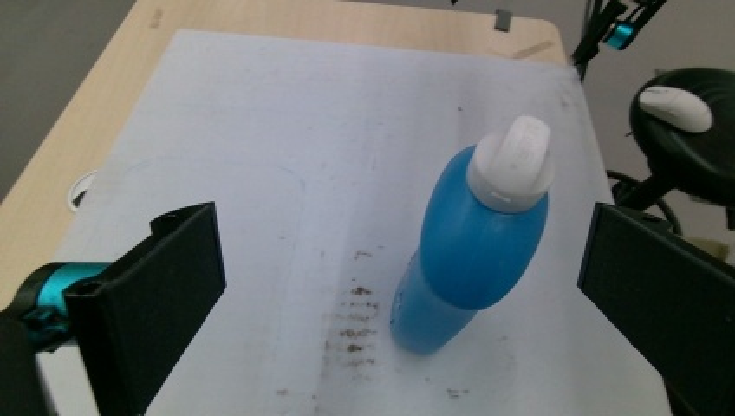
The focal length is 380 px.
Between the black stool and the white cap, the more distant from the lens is the black stool.
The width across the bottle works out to 4.7 centimeters.
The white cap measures 3.0 centimeters across.
